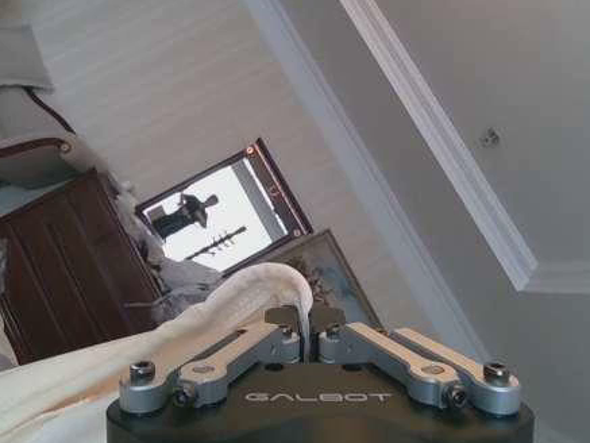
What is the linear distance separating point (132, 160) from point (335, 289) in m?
1.626

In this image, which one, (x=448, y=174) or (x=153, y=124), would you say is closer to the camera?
(x=448, y=174)

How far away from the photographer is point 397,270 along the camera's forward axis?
3.631 meters

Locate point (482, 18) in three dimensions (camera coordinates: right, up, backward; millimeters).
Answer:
(723, 785, -2024)

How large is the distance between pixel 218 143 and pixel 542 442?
107.66 inches

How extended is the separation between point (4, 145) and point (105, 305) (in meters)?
1.037

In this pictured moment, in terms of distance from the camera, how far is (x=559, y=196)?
2184mm

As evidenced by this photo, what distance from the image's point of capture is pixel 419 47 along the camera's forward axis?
2.560m

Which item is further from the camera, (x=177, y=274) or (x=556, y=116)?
(x=177, y=274)

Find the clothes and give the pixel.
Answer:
[254, 289]

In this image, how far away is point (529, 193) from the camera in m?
2.374

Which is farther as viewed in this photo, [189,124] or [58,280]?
[189,124]

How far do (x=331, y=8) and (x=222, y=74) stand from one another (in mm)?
1051

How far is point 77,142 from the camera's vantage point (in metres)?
2.862

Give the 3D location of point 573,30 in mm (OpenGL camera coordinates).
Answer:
(880, 606, -1669)

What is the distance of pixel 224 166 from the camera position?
139.74 inches

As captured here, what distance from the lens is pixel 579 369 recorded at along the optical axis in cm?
253.4

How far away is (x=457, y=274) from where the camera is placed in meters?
3.311
